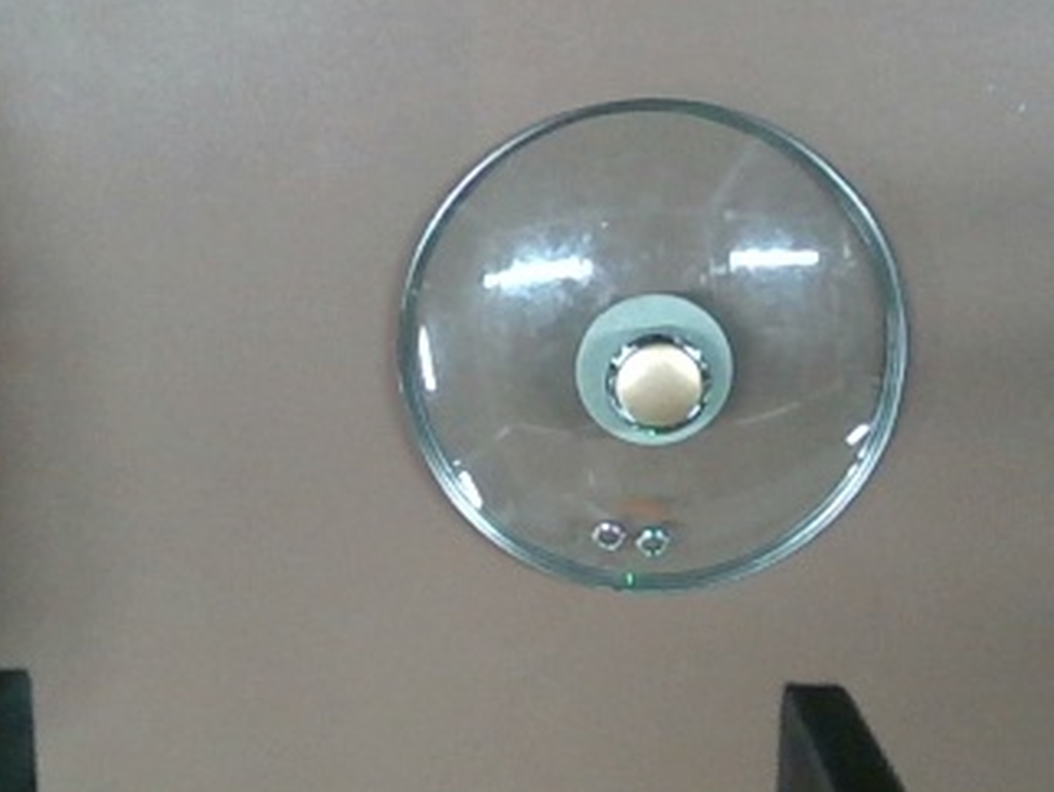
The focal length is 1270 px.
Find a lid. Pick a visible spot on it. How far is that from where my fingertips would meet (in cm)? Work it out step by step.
Where the fingertips would meet: at (408, 752), depth: about 16.4 cm
Lid: at (656, 322), depth: about 56.8 cm
Ahead = object depth - fingertip depth = 56.8 - 16.4 = 40.4 cm
Right of the fingertips: about 8.5 cm
Down from the fingertips: about -4.0 cm
Straight-line distance = sqrt(ahead^2 + right^2 + down^2) = sqrt(40.4^2 + 8.5^2 + (-4.0)^2) = 41.5 cm
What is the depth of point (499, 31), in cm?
59.4
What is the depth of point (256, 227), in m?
0.614
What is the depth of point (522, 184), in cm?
60.3
